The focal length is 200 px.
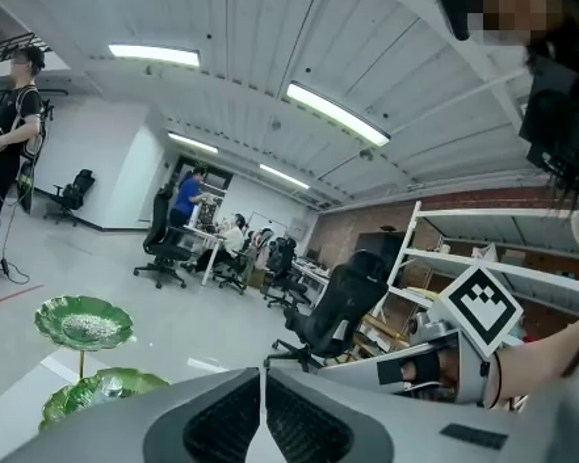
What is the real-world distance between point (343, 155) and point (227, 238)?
7.904ft

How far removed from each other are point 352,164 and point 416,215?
1951mm

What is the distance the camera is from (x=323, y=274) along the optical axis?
146.86 inches

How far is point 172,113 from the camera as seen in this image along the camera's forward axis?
12.067 ft

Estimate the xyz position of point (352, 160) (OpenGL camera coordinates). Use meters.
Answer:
(1.113, 1.267, -3.501)

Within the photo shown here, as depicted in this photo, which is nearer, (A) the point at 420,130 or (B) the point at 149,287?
(B) the point at 149,287

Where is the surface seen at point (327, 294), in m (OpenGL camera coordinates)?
(0.269, -0.426, -1.314)

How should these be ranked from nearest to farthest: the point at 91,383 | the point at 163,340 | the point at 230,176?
the point at 91,383
the point at 163,340
the point at 230,176

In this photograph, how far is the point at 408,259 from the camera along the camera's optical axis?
202.4 centimetres

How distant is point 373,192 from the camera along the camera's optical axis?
416.8 centimetres

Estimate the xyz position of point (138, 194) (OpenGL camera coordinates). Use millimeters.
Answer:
(-3488, 1016, -3947)

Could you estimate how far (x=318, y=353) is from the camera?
4.120 feet

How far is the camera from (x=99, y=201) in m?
2.883

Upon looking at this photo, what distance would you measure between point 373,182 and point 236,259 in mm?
2979

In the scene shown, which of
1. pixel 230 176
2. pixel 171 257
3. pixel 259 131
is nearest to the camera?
pixel 171 257

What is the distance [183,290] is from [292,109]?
2874mm

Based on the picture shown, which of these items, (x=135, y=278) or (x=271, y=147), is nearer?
(x=135, y=278)

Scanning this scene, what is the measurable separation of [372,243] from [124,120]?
5.110m

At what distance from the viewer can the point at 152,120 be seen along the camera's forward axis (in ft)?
11.652

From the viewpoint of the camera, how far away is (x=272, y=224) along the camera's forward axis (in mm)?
5041

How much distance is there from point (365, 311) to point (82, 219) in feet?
16.043

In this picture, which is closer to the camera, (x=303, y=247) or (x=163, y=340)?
(x=163, y=340)

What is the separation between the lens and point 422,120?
6.364 feet
